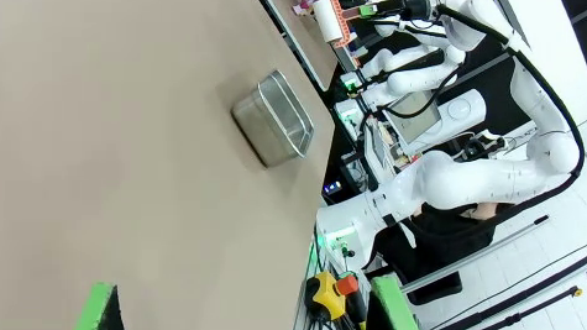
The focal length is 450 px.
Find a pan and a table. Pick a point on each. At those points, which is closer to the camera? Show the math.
Pan: at (273, 118), depth ≈ 60.0 cm
Table: at (31, 113), depth ≈ 31.0 cm
Comparison: 31.0 < 60.0
Answer: table
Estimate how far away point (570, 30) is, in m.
3.55
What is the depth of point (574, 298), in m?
2.31
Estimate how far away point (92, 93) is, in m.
0.39
